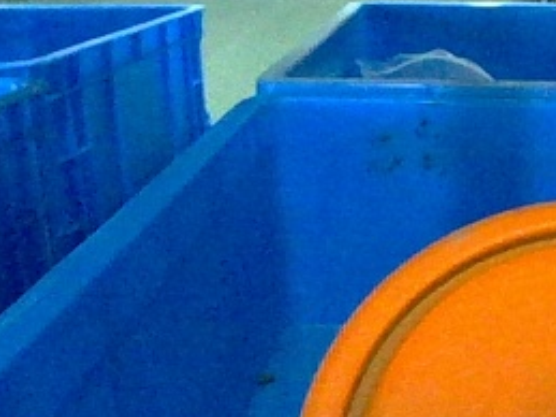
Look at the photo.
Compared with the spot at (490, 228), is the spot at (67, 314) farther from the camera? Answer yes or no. Yes.
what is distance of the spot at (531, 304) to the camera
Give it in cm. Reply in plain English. In this image, the depth of the spot at (531, 304) is roughly 6.3 cm.
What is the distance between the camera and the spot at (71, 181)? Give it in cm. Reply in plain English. The photo places the spot at (71, 181) at a depth of 71.4 cm.
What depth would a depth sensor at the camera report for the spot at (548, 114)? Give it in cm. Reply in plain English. From the lens, the spot at (548, 114) is about 51.4 cm away.
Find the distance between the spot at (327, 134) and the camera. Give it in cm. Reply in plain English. The spot at (327, 134) appears at a camera distance of 54.3 cm.
